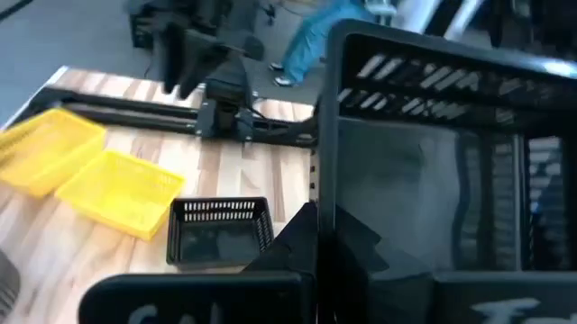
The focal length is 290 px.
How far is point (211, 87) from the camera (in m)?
0.571
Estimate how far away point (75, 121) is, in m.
0.548
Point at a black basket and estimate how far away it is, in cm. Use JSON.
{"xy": [371, 93], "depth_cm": 14.5}
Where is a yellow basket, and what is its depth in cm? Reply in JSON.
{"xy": [123, 190], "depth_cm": 51.3}
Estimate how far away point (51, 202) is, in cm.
46.7
